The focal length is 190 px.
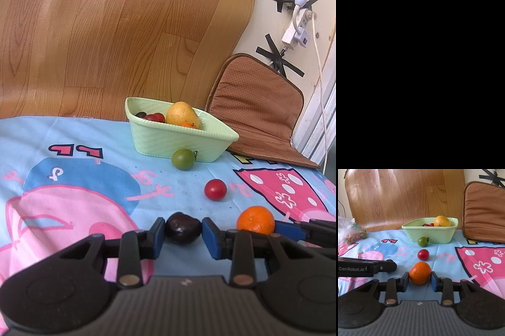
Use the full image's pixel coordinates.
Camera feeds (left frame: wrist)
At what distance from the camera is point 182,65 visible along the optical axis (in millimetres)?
380

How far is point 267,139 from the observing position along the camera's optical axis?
1.658ft

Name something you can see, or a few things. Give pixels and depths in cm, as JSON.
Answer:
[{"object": "orange", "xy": [255, 220], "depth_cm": 15.9}, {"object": "dark plum", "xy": [182, 228], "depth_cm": 14.0}]

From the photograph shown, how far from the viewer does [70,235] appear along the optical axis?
13.2cm

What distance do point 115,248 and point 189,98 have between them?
41.1 cm

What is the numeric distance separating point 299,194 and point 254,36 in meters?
0.390

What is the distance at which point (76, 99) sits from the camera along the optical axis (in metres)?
0.352

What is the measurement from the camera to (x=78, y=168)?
203mm

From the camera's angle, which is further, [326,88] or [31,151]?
[326,88]

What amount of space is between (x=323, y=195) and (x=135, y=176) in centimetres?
38.1

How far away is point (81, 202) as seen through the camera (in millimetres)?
163

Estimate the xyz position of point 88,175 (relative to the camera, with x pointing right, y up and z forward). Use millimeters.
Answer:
(-88, -7, 198)

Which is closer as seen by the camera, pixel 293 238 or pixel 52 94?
pixel 293 238

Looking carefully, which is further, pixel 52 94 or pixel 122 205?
pixel 52 94

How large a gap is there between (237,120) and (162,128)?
1.036ft

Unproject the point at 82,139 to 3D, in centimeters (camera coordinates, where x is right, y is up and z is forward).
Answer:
(-12.6, 4.2, 26.0)

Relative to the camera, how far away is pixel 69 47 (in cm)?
28.5

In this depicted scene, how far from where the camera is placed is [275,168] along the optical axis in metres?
0.348
